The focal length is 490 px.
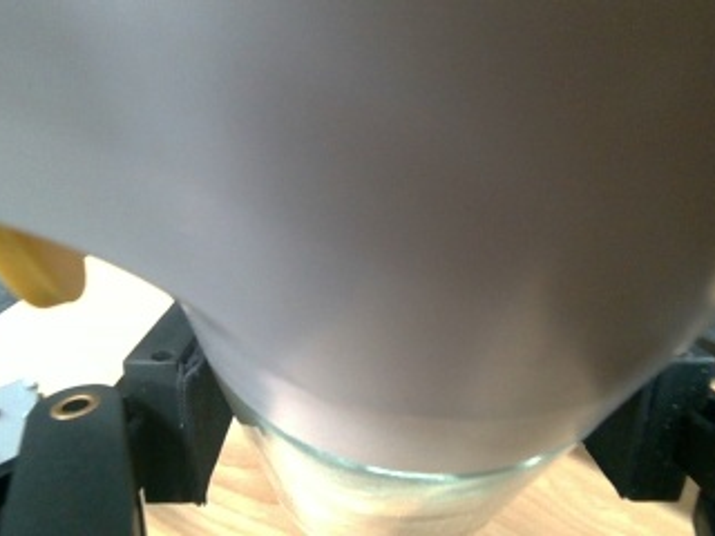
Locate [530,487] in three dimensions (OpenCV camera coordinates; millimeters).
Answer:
(112, 143, 317)

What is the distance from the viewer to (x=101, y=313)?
407 mm

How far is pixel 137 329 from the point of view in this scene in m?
0.397

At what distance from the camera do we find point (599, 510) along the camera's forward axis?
30.9 centimetres

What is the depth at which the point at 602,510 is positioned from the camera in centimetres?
30.9

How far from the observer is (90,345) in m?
0.385

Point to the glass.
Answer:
[376,479]

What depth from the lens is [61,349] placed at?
0.381m

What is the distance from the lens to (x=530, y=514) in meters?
0.306

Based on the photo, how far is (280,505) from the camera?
1.000ft
